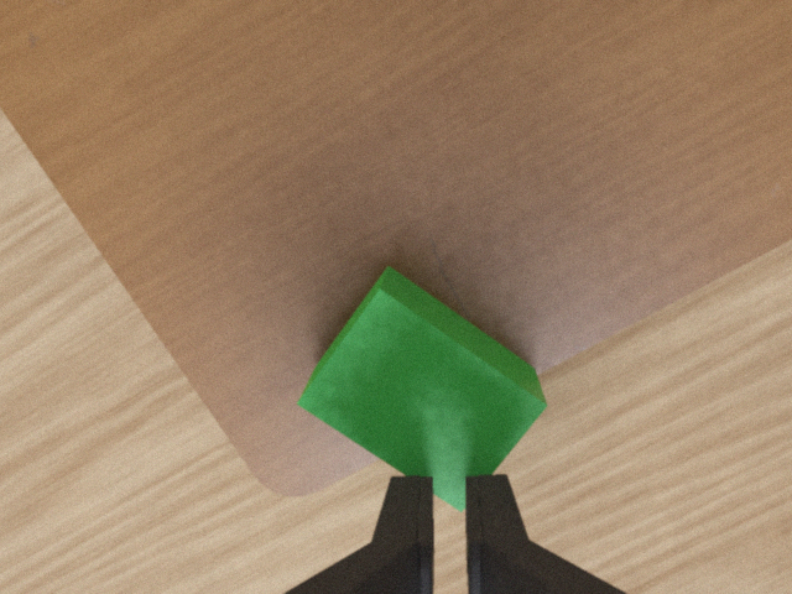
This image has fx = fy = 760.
> The distance from the gripper fingertips to pixel 232,562 is what?
68 mm in a straight line.
> Estimate the gripper-frame move that brings the fingertips to the block.
Travel 5 mm to the left, 26 mm up and 3 mm forward.
> How far am I from pixel 442,312, measured at the fingertips?
About 42 mm from pixel 442,312.
